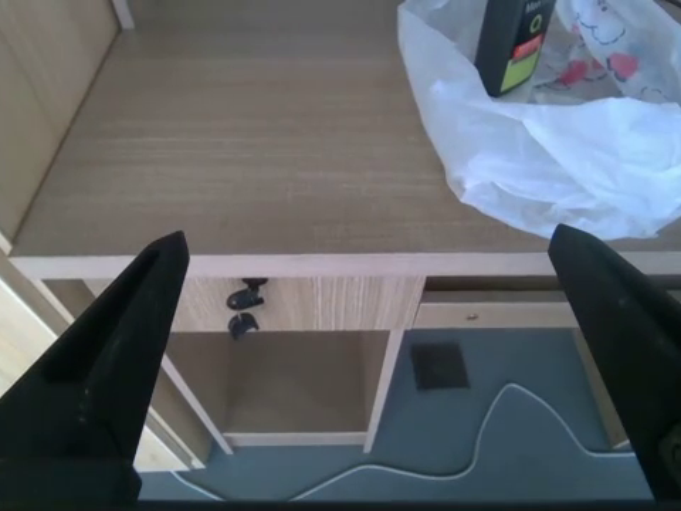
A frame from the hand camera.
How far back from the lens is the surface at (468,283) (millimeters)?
435 mm.
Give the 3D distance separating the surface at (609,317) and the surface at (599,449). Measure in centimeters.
100.8 cm.
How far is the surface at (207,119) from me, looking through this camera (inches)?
16.7 in.
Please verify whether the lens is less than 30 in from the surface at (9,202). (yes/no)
Yes.
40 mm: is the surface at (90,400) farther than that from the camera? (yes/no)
Yes.
